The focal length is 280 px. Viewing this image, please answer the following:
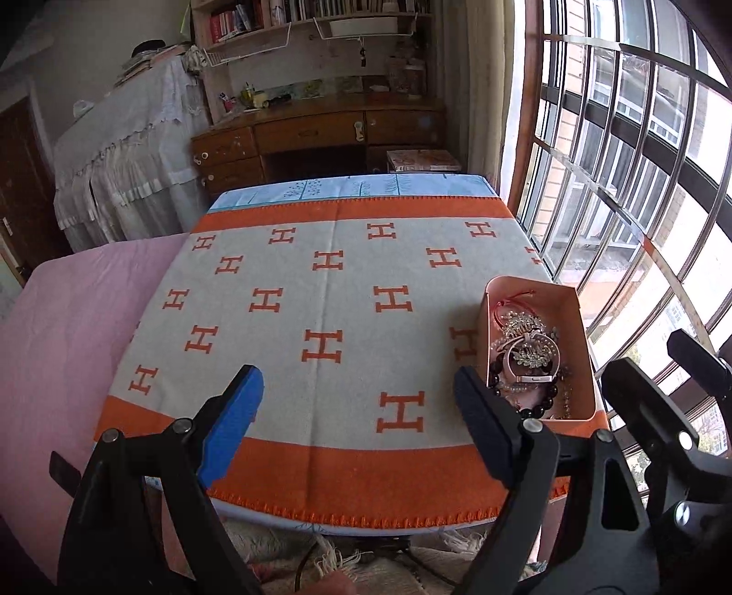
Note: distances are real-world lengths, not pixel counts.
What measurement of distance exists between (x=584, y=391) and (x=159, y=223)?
181.8 cm

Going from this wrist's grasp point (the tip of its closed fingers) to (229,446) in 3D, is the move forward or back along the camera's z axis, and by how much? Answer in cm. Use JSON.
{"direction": "back", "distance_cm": 5.3}

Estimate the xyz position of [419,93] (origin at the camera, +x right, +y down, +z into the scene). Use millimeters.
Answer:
(298, -954, 1122)

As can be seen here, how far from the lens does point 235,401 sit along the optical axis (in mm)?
88

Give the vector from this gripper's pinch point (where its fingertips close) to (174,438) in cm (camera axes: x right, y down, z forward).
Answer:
(-5.6, 1.2, -6.7)

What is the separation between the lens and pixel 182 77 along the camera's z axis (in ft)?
3.054

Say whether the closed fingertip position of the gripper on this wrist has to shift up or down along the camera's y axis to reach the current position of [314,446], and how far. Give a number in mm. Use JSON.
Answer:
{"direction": "down", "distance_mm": 123}

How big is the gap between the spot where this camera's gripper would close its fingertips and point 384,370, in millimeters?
181

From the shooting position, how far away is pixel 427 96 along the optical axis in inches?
43.93

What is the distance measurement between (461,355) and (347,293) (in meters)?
0.171

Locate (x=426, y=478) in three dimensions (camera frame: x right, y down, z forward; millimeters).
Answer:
(63, 180, 214)

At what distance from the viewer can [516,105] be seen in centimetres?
57.4

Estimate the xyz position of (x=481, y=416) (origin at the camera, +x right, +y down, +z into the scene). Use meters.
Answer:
(0.042, 0.045, 0.084)

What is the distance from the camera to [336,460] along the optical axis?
23.4 cm

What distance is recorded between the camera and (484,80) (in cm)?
58.0

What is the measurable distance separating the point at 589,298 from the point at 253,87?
1.959 metres

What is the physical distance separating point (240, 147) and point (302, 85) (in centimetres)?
63.7

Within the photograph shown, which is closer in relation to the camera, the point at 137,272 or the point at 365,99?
the point at 137,272

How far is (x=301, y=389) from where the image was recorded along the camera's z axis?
28.9 cm

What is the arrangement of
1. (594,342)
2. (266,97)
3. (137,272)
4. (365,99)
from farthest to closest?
(266,97)
(365,99)
(137,272)
(594,342)

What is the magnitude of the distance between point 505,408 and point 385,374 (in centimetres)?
22.5

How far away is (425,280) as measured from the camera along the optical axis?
387 millimetres

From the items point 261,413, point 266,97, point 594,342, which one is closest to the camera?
point 261,413

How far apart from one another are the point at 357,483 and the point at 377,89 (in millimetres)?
1729

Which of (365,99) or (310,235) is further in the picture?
(365,99)

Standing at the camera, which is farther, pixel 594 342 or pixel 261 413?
pixel 594 342

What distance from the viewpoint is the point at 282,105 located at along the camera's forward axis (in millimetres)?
1281
